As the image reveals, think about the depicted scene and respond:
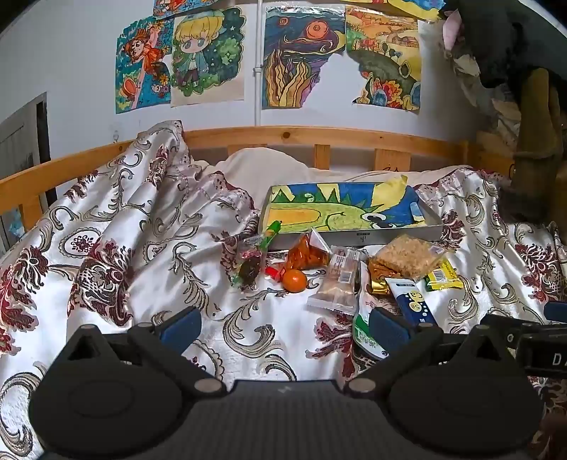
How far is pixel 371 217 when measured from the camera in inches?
21.75

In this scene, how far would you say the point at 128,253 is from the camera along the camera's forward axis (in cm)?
32.1

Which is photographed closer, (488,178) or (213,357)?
(213,357)

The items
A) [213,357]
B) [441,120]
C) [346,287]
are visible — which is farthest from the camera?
[441,120]

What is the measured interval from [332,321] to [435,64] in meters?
0.911

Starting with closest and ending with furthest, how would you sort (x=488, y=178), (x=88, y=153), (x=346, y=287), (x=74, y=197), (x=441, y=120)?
(x=346, y=287)
(x=74, y=197)
(x=88, y=153)
(x=488, y=178)
(x=441, y=120)

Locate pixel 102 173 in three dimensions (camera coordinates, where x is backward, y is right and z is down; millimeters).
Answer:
(-468, -411, -164)

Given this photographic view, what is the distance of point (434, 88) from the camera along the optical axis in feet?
2.199

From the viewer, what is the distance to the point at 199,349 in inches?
9.31

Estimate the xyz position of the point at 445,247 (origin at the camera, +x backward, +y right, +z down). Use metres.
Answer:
(-0.412, 0.288, 0.002)

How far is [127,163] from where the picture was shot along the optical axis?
48.0 cm

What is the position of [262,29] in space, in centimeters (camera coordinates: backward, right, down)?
(-62.4, -7.6, -69.4)

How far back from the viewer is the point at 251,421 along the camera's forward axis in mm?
47

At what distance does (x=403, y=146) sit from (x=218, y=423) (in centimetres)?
84.4

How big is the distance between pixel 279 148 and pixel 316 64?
0.310 m

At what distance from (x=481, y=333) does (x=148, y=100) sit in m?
1.019

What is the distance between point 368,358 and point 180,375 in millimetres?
225

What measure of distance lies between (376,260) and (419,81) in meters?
0.706

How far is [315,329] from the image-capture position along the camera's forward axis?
281 mm

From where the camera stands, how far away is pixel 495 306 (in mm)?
275

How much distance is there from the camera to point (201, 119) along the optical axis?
2.514 feet

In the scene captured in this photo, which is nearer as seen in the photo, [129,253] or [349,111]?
[129,253]

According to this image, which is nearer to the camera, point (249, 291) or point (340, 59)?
point (249, 291)
